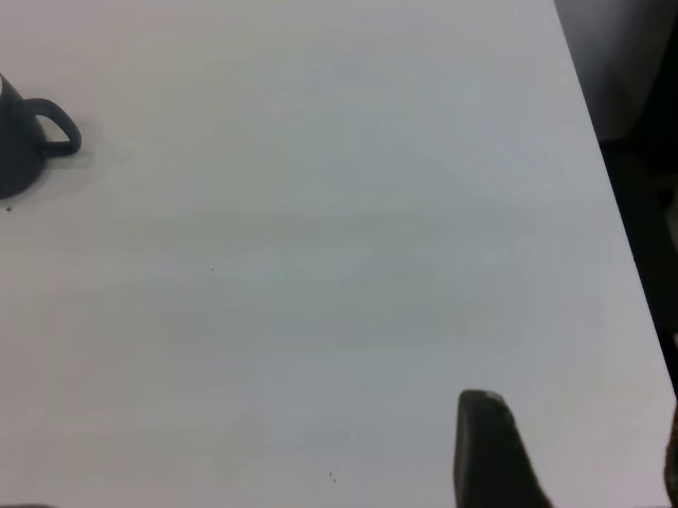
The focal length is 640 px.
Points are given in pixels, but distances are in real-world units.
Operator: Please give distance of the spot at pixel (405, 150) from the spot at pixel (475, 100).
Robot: about 8.8 centimeters
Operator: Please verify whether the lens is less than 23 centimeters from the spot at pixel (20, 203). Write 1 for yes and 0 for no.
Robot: 0
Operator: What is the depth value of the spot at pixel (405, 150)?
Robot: about 57.2 centimeters
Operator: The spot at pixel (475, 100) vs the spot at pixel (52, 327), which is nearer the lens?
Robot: the spot at pixel (52, 327)
